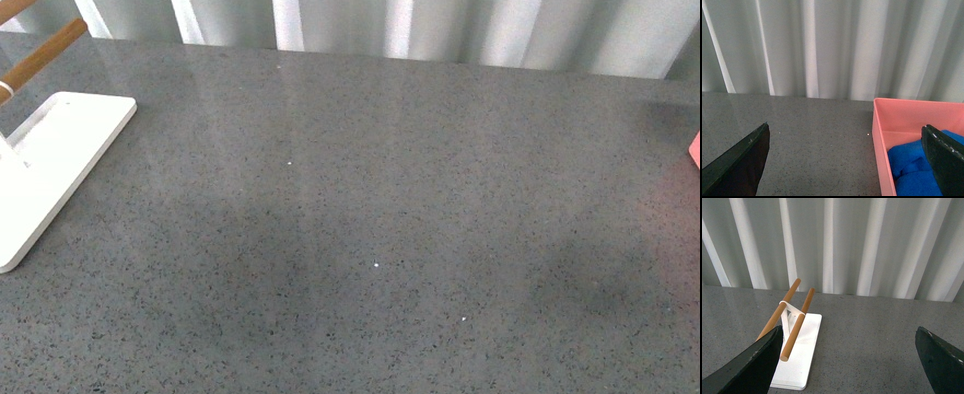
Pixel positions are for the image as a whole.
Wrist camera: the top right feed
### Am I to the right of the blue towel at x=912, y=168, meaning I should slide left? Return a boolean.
False

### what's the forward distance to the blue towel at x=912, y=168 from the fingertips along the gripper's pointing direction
14.2 cm ahead.

